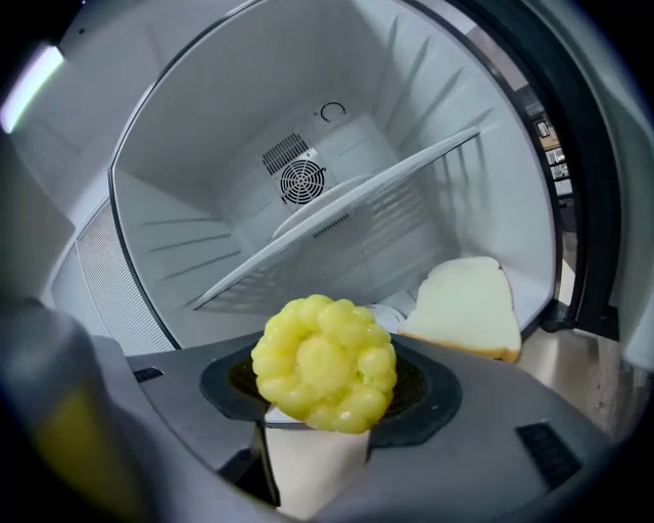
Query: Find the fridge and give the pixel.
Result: 236,193
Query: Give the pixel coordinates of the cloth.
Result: cloth not visible
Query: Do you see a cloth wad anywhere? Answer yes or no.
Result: no
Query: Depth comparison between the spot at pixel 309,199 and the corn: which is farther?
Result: the spot at pixel 309,199
